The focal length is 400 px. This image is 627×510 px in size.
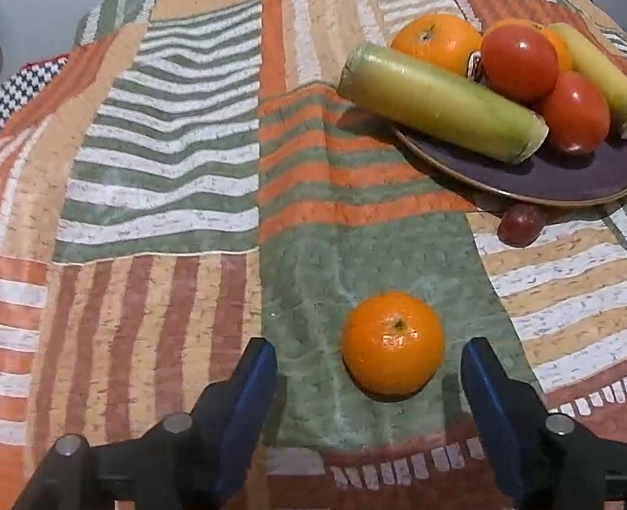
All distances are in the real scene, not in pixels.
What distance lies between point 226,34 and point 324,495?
359 mm

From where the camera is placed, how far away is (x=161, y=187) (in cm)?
22.2

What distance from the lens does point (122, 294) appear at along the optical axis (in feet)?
0.585

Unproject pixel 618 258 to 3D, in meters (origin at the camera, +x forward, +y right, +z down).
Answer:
(0.158, 0.152, 0.003)

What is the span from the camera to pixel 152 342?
0.158 metres

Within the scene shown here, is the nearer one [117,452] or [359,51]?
[117,452]

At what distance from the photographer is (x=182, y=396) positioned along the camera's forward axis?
0.141 m

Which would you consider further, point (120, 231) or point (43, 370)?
point (120, 231)

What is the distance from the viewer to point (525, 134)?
18.1 cm

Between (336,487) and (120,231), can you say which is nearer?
(336,487)

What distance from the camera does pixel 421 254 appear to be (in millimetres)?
178

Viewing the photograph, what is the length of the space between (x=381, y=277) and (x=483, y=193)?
78 mm

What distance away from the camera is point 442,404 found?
0.137m

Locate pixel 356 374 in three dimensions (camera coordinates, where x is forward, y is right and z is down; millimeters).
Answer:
(137, 15, 43)

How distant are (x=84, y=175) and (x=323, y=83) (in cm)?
16.5

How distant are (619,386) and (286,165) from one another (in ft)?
0.651

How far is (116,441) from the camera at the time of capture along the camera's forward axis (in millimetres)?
132

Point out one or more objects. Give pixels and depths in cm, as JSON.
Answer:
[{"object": "mandarin", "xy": [392, 344], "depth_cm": 12.9}]
